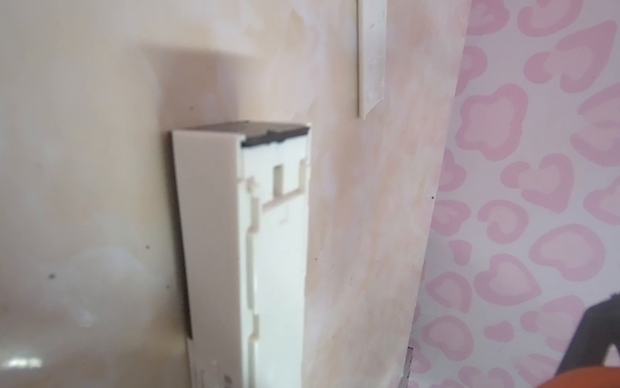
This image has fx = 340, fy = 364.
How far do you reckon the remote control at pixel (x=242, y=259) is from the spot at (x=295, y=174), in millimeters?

About 23 mm.

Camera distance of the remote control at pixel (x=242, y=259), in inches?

About 2.7 in from the camera.

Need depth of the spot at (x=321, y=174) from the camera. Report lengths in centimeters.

Roughly 15.5 cm from the viewpoint.

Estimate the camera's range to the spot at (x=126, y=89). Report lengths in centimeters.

Roughly 6.4 cm.

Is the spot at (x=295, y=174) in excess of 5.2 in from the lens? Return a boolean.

false

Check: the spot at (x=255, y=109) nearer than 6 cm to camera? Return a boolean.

false

